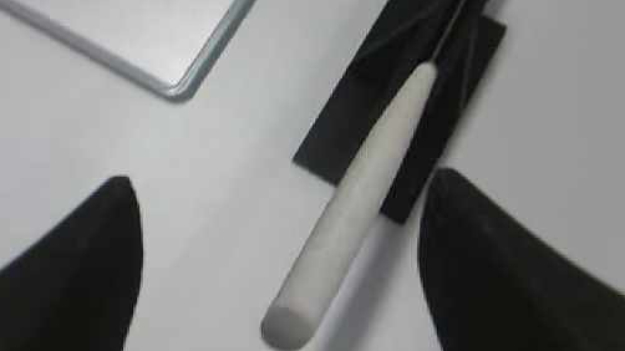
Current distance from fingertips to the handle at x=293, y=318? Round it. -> roughly 12 cm
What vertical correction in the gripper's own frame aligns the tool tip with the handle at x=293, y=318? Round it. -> 9 cm down
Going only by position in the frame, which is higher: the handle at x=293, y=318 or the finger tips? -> the finger tips
